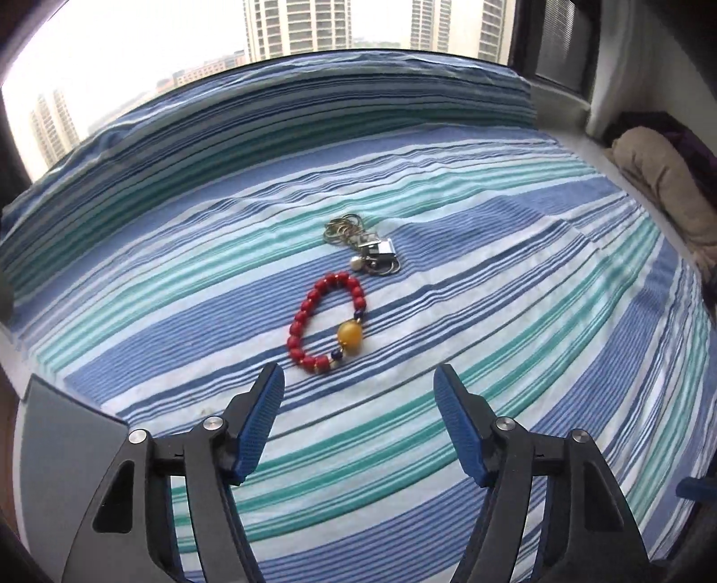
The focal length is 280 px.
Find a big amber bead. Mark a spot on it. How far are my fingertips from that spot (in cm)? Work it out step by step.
Where the fingertips would meet: pixel (355, 368), depth ≈ 13.1 cm
Big amber bead: pixel (349, 335), depth ≈ 18.1 cm
Ahead = object depth − fingertip depth = 18.1 − 13.1 = 5.0 cm
Right of the fingertips ≈ -0.4 cm
Down from the fingertips ≈ -1.0 cm
Distance = √(ahead² + right² + down²) = √(5.0² + (-0.4)² + (-1.0)²) = 5.1 cm
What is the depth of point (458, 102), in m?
0.400
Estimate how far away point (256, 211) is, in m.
0.274
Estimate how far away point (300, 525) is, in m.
0.120
